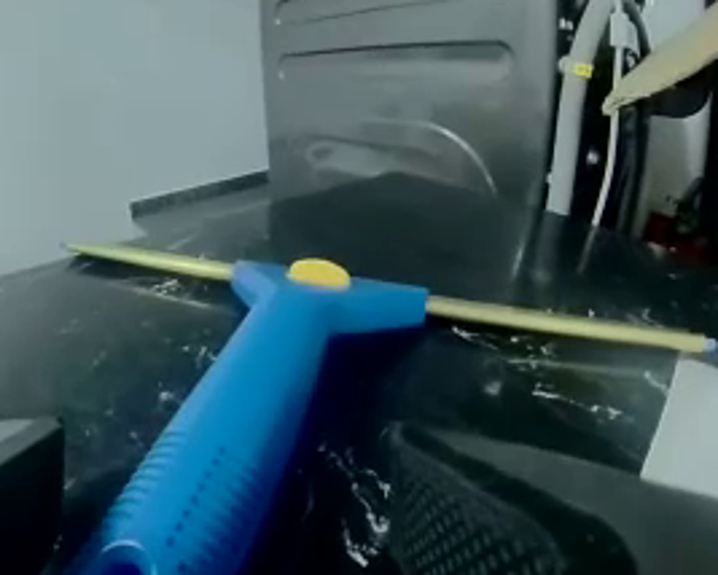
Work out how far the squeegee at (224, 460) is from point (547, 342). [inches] 5.0
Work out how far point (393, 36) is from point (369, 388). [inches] 20.0
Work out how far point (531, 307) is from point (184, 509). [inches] 5.9
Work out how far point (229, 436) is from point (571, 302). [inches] 6.1
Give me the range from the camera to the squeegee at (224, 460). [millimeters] 78
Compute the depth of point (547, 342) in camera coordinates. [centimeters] 15.9
